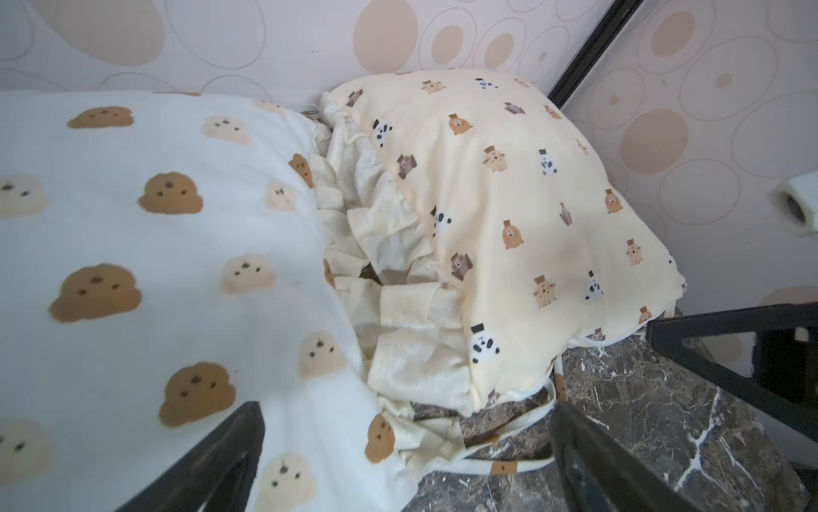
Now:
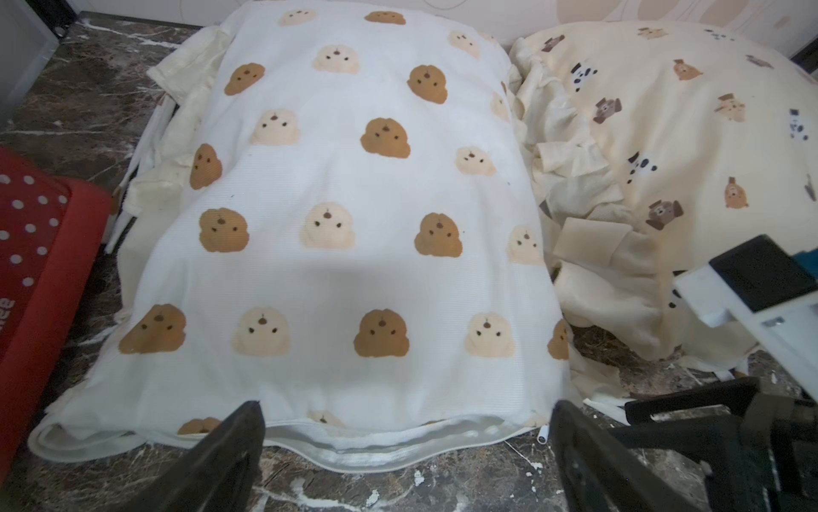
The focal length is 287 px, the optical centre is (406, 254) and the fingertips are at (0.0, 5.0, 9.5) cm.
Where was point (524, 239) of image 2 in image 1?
[317, 347]
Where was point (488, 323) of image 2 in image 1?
[284, 466]
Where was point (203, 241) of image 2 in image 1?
out of view
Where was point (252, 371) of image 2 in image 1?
out of view
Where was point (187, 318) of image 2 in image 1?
out of view
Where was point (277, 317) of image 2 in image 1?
out of view
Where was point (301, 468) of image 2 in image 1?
out of view
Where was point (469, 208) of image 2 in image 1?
[244, 335]
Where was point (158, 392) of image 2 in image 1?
out of view
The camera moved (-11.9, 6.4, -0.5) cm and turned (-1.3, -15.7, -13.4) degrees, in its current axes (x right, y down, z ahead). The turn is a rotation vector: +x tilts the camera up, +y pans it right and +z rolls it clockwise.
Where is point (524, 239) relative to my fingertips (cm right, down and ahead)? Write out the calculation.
In image 1: (317, 347)
Lens distortion: small
With the camera's turn undone = (317, 347) rotated by (1.3, 15.7, 13.4) degrees = (381, 322)
Parallax in x = 381 - 524 = -143 px
Pixels from centre = 381 - 406 = -25 px
Depth = (focal length * move right - pixels from centre * move ahead) / parallax = (287 * (-11.9) - (-25) * (-0.5)) / (-143) = (-3415.3 - 12.5) / (-143) = -3427.8 / (-143) = 24.0 cm
Right of the camera = (x - centre x) * depth / focal length = (524 - 406) * 24.0 / 287 = 9.9 cm
Down from the camera = (y - centre y) * depth / focal length = (239 - 254) * 24.0 / 287 = -1.3 cm
Offset = (right, down, depth) - fingertips = (9.9, -1.3, 24.0) - (0.0, 5.0, 9.5) = (9.9, -6.3, 14.5) cm
Between the fingers? no
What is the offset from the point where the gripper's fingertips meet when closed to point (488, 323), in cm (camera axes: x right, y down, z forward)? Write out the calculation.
In image 1: (284, 466)
Lens distortion: small
With the camera's turn undone = (284, 466) rotated by (1.3, 15.7, 13.4) degrees = (330, 416)
Parallax in x = 330 - 488 = -158 px
Pixels from centre = 330 - 406 = -76 px
Depth = (focal length * move right - pixels from centre * move ahead) / parallax = (287 * (-11.9) - (-76) * (-0.5)) / (-158) = (-3415.3 - 38) / (-158) = -3453.3 / (-158) = 21.9 cm
Right of the camera: about 6.2 cm
Down from the camera: about 4.9 cm
Offset = (right, down, depth) - fingertips = (6.2, 4.9, 21.9) - (0.0, 5.0, 9.5) = (6.2, -0.1, 12.4) cm
Between the fingers? no
